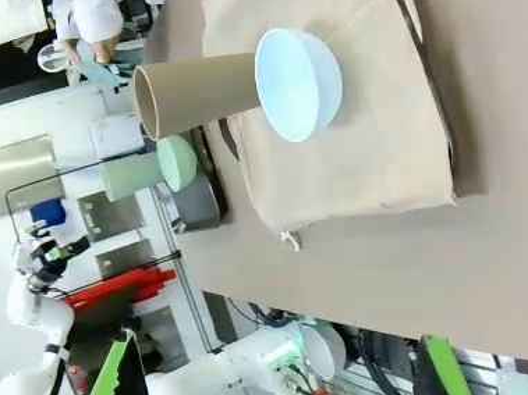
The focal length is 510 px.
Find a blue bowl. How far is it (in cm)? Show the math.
Pixel: (301, 85)
Edge pixels: (298, 31), (298, 141)
Span in pixels = 141 - 31 = 110 px
Physical span ≈ 10.7 cm
Depth = focal length · physical span / span in pixels = 510 · 10.7 / 110 = 49.6 cm
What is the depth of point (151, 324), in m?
4.65
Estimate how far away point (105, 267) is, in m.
4.44
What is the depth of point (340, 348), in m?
0.93
